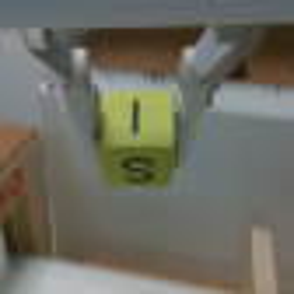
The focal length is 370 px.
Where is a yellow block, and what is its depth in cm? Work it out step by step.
Position in the image: (138, 138)
Opposite edges: (103, 138), (173, 138)
Apparent size = 173 - 103 = 70 px
Real size ≈ 3.5 cm
Depth = focal length × real size / apparent size = 370 × 3.5 / 70 = 18.5 cm
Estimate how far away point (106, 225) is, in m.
0.42
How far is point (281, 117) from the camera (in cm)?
32.3
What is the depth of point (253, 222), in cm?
37.2
